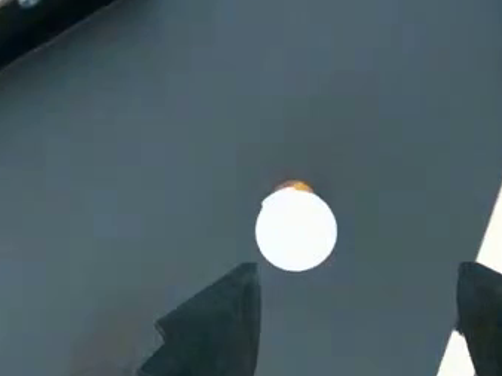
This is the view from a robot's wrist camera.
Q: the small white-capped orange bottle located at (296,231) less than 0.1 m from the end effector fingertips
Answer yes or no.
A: Yes
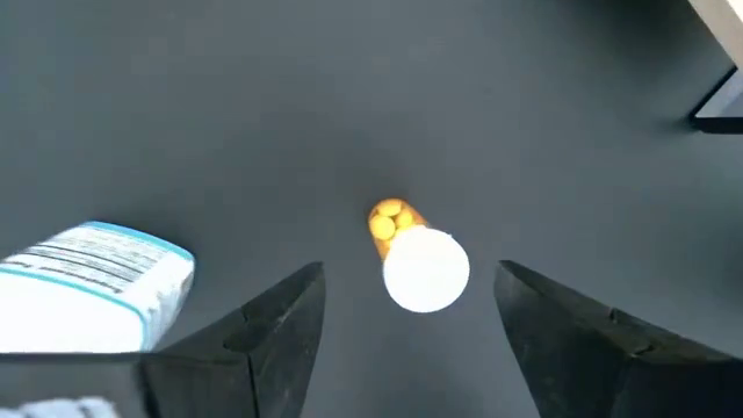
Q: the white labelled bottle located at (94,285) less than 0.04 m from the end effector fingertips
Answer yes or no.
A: No
